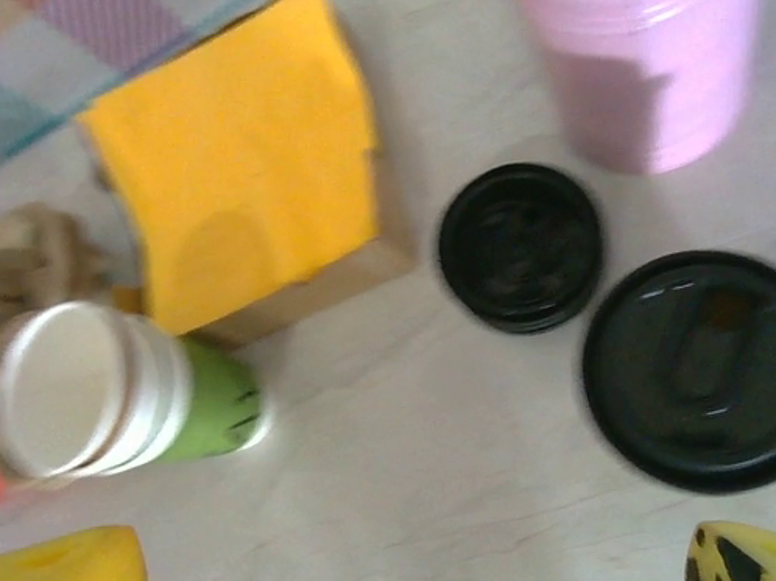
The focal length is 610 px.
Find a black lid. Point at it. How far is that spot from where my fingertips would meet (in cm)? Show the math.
Where the fingertips would meet: pixel (413, 557), depth ≈ 9.3 cm
Black lid: pixel (714, 371), depth ≈ 20.8 cm
Forward = object depth - fingertip depth = 20.8 - 9.3 = 11.5 cm
Right of the fingertips ≈ 10.5 cm
Down from the fingertips ≈ -2.0 cm
Straight-line distance = √(forward² + right² + down²) = √(11.5² + 10.5² + (-2.0)²) = 15.7 cm
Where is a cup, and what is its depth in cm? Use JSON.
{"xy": [649, 63], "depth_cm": 25.1}
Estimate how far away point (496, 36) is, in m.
0.408
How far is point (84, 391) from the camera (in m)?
0.304
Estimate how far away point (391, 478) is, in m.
0.380
